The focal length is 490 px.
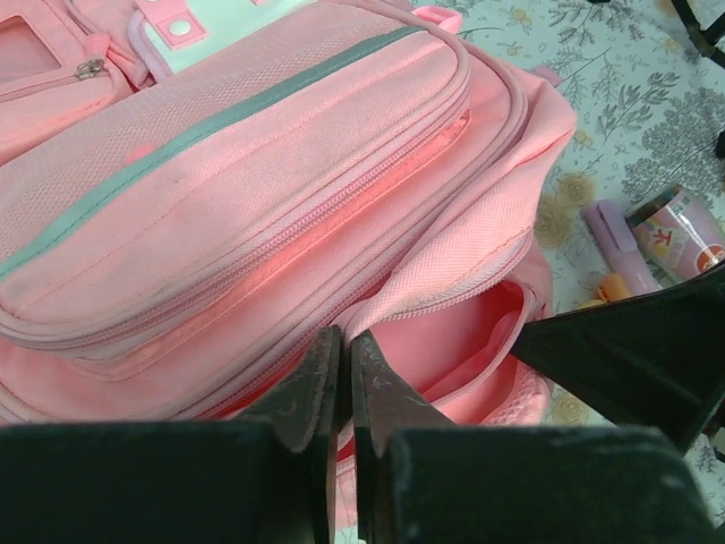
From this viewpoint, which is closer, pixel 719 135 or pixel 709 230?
pixel 709 230

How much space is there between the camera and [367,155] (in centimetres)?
16.7

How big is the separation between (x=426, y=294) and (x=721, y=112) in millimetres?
434

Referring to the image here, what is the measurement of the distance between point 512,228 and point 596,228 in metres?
0.248

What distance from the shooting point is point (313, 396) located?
0.089 m

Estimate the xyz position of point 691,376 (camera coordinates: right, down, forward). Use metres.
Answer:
(0.121, 0.039, 0.179)

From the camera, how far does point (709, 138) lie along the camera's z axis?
42.1 centimetres

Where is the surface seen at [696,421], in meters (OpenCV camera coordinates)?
(0.116, 0.052, 0.169)

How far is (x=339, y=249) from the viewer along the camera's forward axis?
16.3 centimetres

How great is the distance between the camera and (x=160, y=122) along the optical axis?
0.577 feet

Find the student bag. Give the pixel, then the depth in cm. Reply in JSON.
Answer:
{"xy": [212, 170], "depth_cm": 16.4}

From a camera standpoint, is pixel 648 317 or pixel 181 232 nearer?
pixel 181 232

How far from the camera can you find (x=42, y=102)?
247 millimetres

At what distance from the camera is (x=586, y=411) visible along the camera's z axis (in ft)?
1.115

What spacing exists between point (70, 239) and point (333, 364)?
0.108m

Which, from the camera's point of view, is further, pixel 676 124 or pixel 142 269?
pixel 676 124

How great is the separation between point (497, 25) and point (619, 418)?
1.217ft

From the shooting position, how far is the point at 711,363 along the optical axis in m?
0.176

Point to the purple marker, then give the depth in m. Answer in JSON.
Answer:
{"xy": [614, 240], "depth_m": 0.365}
